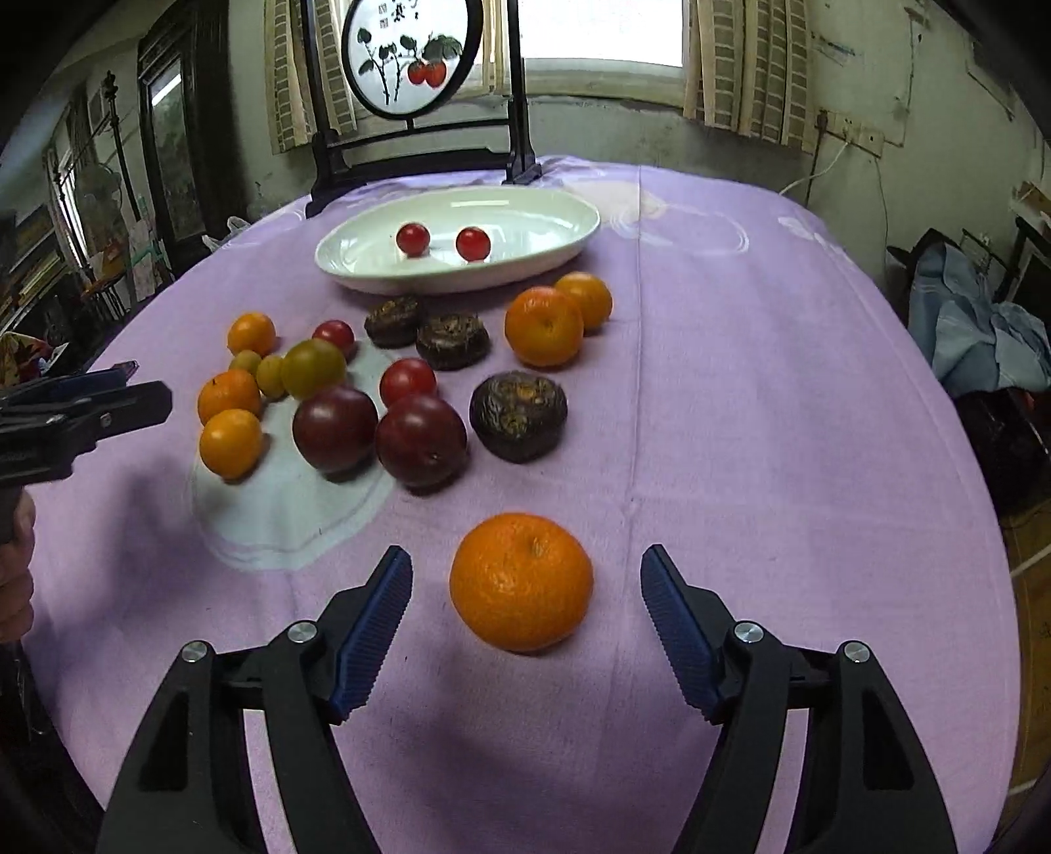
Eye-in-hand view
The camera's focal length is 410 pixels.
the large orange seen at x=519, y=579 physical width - 4.4 cm
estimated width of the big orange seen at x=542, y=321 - 4.3 cm
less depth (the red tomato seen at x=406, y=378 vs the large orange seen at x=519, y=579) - the large orange
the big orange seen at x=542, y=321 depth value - 20.6 cm
